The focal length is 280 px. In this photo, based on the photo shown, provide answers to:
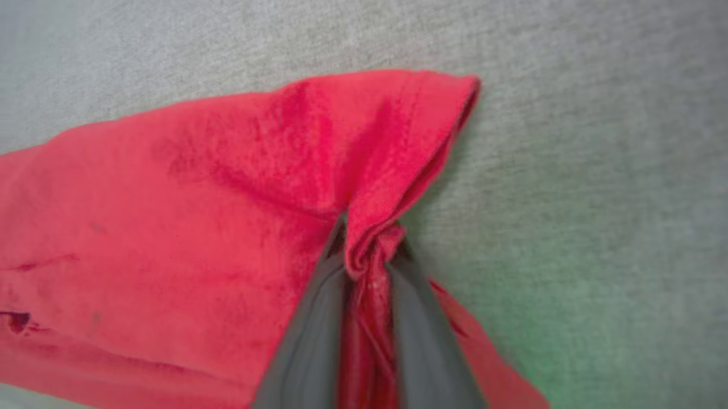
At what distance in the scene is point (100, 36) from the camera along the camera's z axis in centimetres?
14.0

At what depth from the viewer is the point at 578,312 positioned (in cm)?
7.7

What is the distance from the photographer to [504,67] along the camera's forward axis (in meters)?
0.080

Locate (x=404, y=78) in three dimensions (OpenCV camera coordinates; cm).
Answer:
(1.2, -3.6, 8.1)

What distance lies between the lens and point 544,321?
0.080 meters

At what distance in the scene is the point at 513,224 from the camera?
81 mm

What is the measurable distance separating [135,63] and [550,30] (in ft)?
0.558

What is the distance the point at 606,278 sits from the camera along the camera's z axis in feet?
0.244

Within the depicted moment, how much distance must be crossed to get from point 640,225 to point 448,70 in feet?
0.224

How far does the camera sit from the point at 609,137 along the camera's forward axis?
0.238 ft

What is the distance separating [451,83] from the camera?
0.079m

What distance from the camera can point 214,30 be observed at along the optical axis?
0.367 feet

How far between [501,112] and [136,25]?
169mm

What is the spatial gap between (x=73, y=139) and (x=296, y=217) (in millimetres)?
116

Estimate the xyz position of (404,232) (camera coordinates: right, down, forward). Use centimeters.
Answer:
(1.2, 0.9, 8.2)

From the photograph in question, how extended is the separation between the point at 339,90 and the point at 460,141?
4.1 cm

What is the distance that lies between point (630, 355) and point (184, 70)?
186 millimetres

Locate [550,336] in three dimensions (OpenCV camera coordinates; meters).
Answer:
(0.055, 0.039, 0.079)
